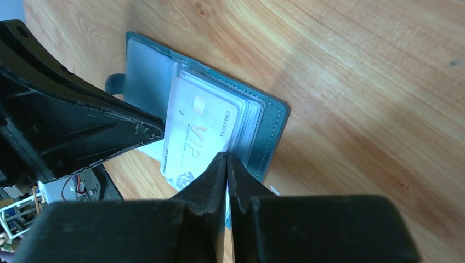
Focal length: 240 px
the white VIP credit card at pixel (x=202, y=115) approach depth from the fingertips ... 2.3 centimeters
claw tip to the card holder at pixel (x=156, y=63) distance ... 9.1 centimeters
the white VIP credit card at pixel (x=202, y=115) lateral offset from the gripper axis ... left by 1.2 centimeters
